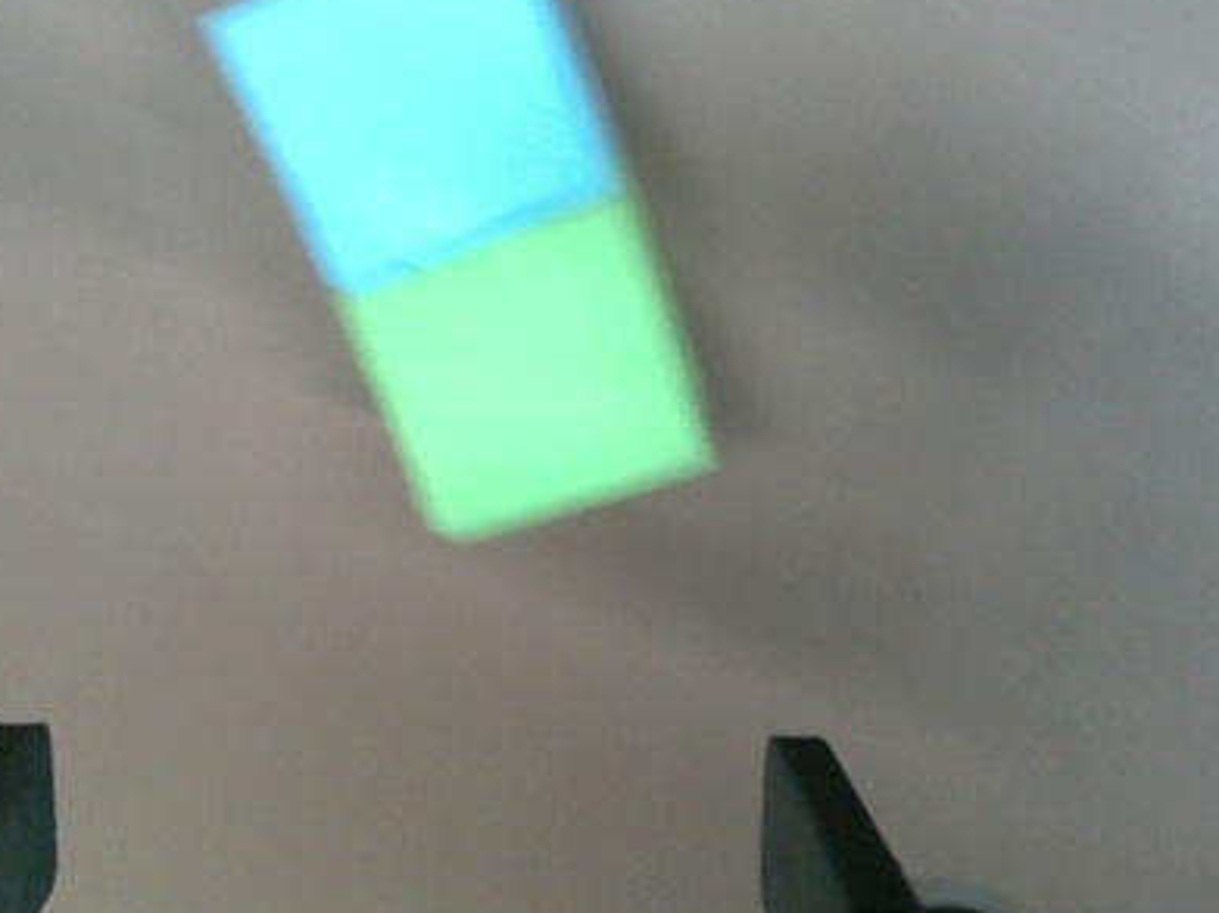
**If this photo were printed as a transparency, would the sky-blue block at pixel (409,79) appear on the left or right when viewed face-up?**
left

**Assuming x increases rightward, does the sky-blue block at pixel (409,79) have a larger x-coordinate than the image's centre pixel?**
no

